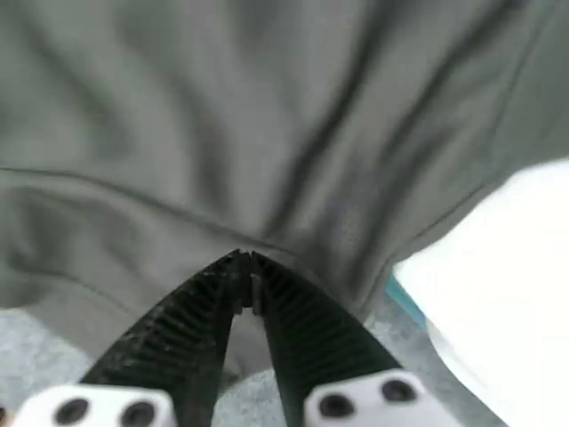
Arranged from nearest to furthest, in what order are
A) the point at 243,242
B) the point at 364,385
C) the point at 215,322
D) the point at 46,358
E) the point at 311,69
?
the point at 364,385
the point at 215,322
the point at 311,69
the point at 243,242
the point at 46,358

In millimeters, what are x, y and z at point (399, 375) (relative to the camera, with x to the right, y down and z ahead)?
(24, 33, 80)

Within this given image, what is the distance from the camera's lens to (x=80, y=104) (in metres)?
0.126

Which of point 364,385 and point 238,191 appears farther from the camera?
point 238,191

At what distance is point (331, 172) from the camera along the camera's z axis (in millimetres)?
131

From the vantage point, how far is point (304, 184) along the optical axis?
5.25 inches

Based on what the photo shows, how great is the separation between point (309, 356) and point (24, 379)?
6.32 inches

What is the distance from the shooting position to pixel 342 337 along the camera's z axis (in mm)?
94

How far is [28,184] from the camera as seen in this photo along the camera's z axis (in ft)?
0.443

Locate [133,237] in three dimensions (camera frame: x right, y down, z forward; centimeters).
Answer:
(-5.1, 1.0, 14.1)

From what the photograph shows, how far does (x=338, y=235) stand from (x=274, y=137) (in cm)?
4.0

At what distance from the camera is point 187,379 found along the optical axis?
0.082 m

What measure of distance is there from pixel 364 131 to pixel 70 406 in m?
0.102

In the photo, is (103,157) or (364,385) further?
(103,157)

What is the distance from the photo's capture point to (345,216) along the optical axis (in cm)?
13.7

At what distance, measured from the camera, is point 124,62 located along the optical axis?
12.0 cm

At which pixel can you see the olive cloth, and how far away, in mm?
(268,133), 127 mm
